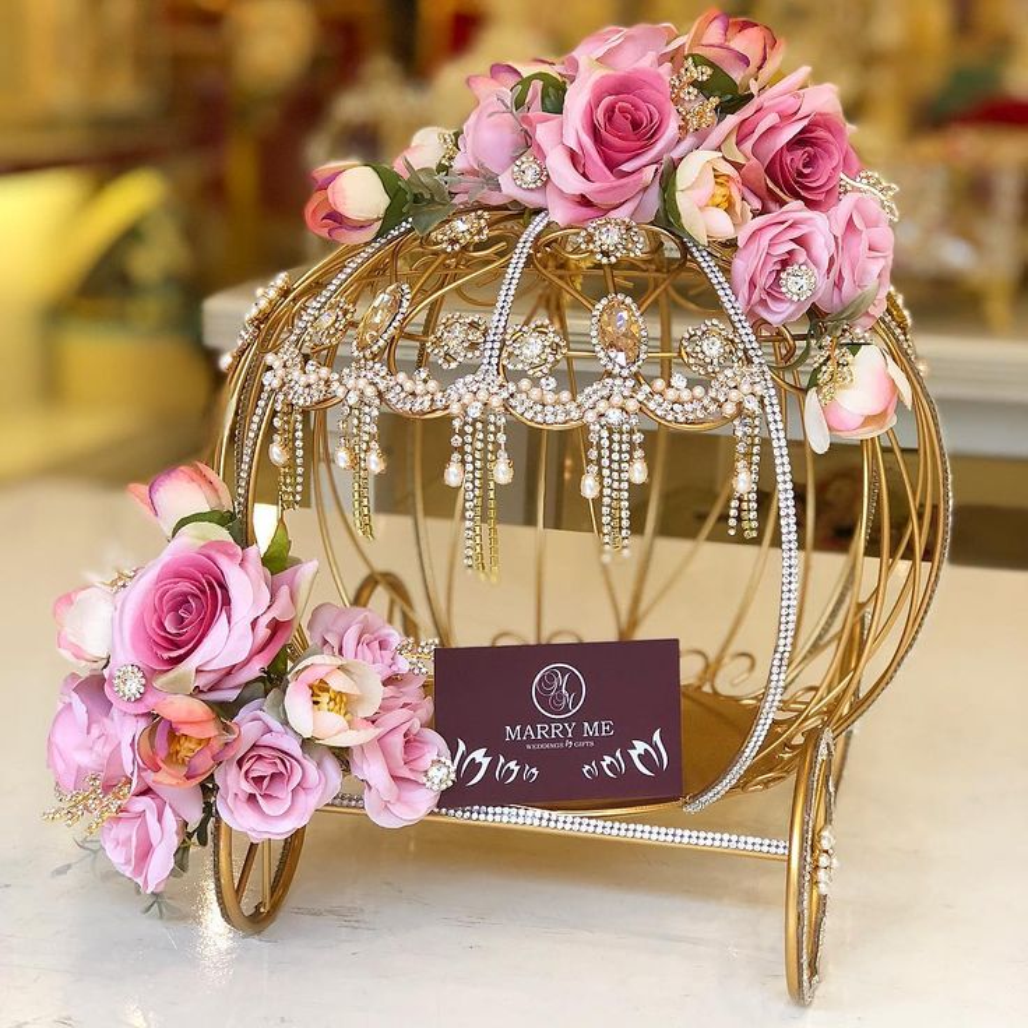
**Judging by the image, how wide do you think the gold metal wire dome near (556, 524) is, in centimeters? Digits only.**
30.7

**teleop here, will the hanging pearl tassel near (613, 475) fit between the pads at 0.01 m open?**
No.

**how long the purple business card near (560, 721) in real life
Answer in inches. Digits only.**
3.6

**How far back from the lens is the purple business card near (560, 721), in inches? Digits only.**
31.4

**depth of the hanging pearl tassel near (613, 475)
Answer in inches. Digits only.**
29.9

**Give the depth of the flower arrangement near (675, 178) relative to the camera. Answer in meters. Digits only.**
0.755

